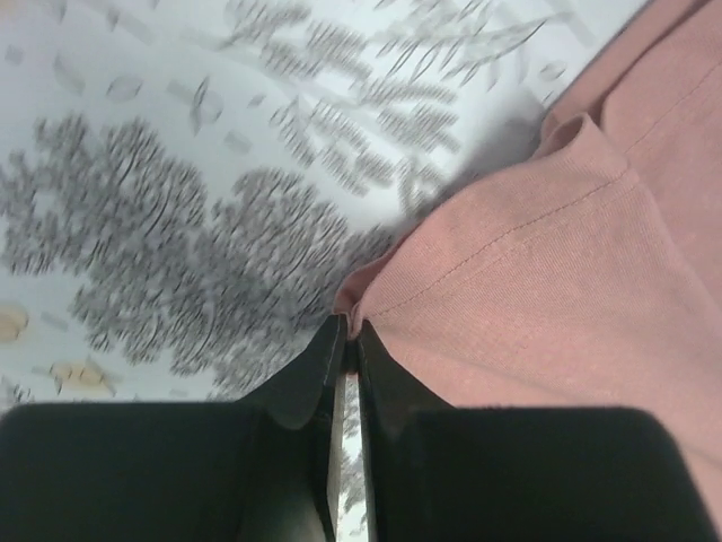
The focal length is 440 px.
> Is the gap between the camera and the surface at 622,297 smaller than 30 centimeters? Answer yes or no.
yes
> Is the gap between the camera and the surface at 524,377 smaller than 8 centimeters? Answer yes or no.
no
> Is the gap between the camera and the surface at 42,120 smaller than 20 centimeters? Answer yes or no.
yes
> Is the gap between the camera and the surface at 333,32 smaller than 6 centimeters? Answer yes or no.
no
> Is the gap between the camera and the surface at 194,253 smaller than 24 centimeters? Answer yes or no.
yes
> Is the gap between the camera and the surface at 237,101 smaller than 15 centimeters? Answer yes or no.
yes
